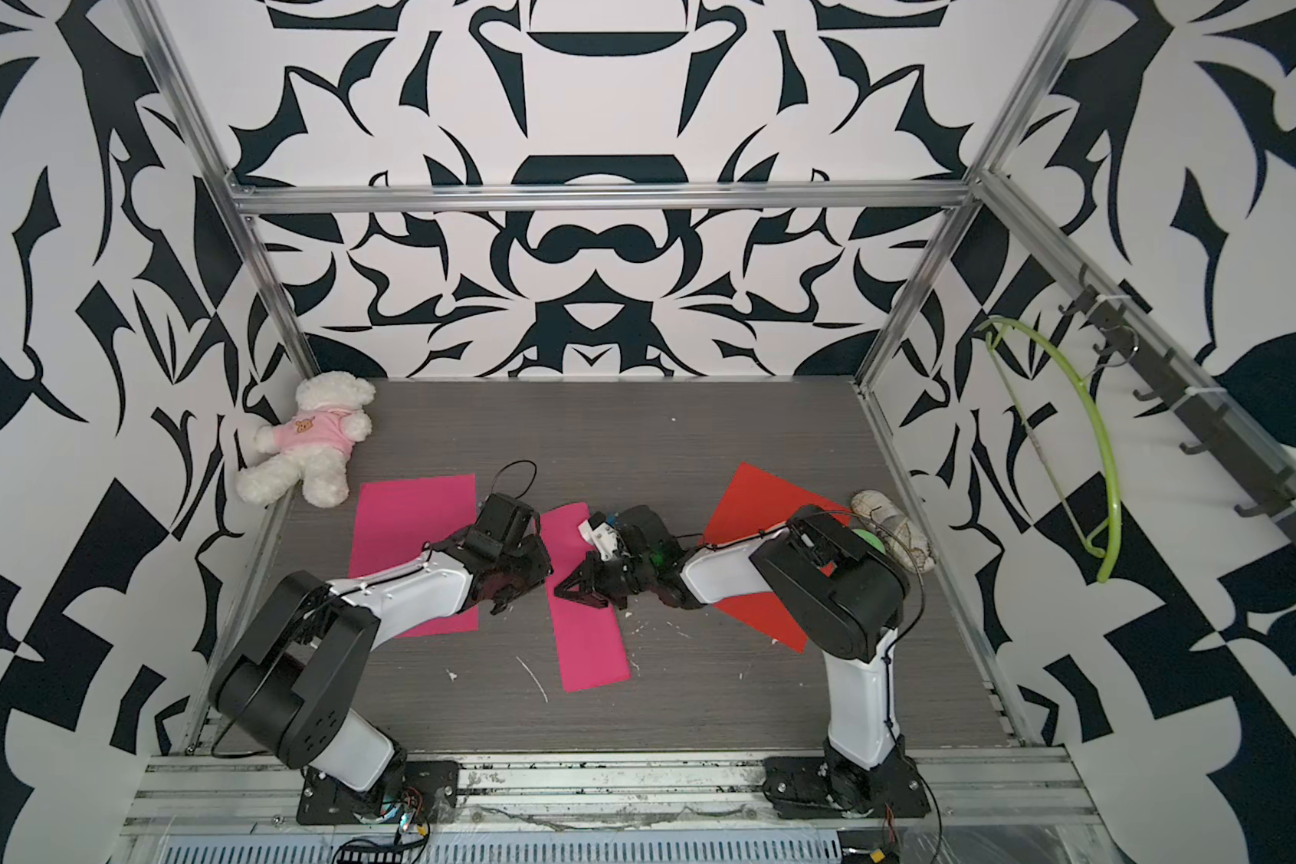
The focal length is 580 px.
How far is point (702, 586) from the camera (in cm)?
71.1
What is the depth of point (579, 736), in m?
0.807
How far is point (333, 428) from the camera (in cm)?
103.8
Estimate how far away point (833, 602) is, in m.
0.530
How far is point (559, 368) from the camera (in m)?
1.257
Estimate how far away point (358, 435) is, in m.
1.034
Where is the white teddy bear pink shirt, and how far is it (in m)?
(313, 450), 1.015 m
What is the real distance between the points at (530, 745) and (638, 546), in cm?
31.0
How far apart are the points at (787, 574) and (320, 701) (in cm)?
41.3
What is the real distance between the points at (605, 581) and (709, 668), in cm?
20.1
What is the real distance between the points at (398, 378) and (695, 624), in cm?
79.4
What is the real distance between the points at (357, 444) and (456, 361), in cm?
28.5
